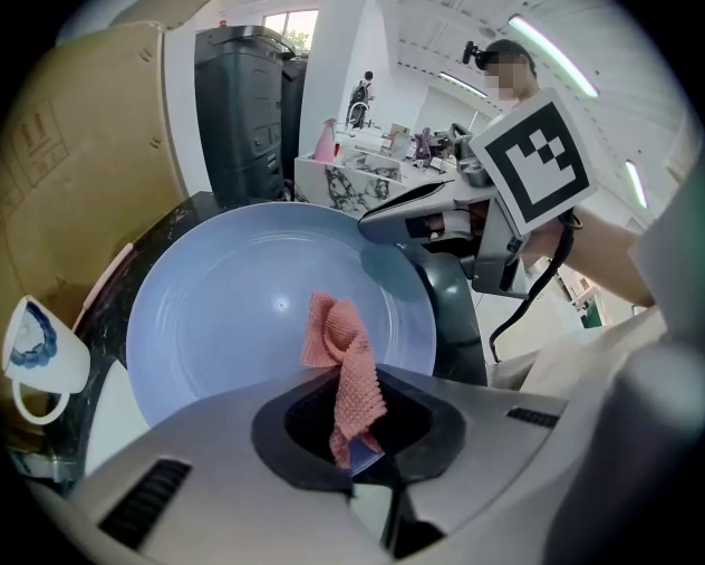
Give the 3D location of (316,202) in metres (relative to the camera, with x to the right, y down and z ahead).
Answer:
(-0.154, -0.341, 0.674)

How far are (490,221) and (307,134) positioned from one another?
120.4 cm

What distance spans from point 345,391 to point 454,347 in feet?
0.437

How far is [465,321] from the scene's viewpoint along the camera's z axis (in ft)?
0.587

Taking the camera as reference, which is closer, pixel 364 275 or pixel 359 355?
pixel 359 355

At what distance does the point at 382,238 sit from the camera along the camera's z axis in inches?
6.37

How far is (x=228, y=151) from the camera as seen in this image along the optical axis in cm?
47.6

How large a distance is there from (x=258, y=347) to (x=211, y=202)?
262mm

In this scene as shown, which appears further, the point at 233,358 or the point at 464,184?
the point at 233,358

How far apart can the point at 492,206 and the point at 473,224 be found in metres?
0.025

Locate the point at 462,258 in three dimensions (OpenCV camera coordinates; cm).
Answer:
(10.2, -2.3, 14.0)

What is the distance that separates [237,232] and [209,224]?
3.1cm

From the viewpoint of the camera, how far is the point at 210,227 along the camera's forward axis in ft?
0.450

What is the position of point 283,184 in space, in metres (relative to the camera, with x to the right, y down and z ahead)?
(-0.492, -0.705, 1.070)

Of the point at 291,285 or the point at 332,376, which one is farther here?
the point at 291,285

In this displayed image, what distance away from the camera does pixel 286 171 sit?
1.087 metres

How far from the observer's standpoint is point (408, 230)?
0.139 metres

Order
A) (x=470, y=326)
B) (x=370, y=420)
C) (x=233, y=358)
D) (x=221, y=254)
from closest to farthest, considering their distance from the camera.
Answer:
(x=370, y=420) < (x=233, y=358) < (x=221, y=254) < (x=470, y=326)

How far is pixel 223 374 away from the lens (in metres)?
0.115

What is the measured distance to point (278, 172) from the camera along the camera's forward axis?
856 mm

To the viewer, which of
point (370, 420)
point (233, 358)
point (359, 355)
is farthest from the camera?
point (233, 358)

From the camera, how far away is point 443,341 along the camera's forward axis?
16.0cm

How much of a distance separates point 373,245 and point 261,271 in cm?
12.2
